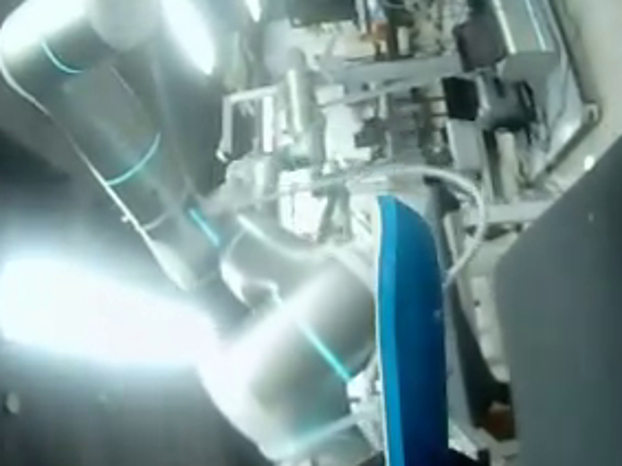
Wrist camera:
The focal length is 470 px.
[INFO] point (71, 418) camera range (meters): 2.716
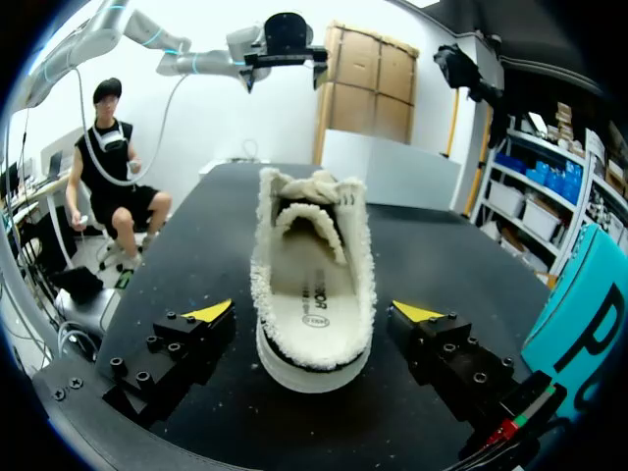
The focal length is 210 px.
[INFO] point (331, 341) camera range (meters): 0.109
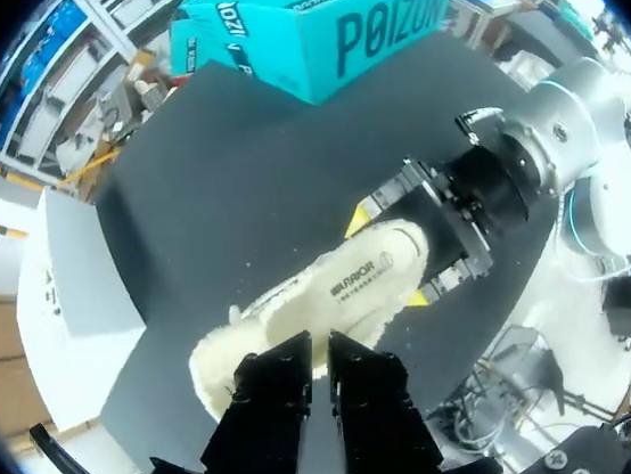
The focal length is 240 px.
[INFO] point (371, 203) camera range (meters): 0.225
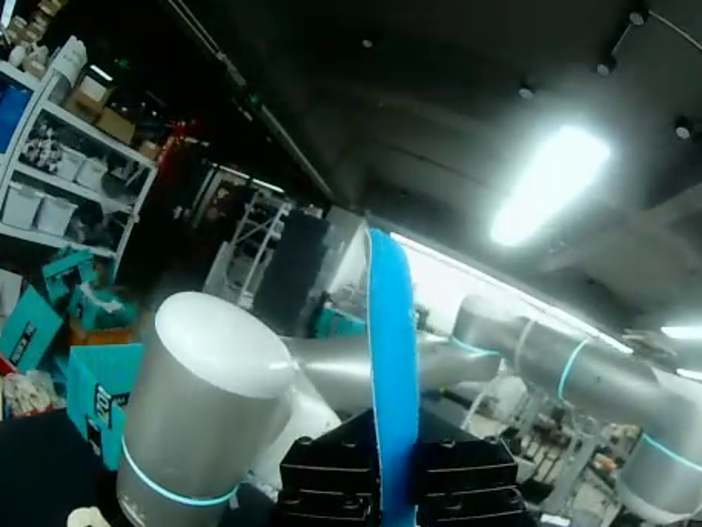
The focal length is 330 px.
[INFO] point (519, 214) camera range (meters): 2.904
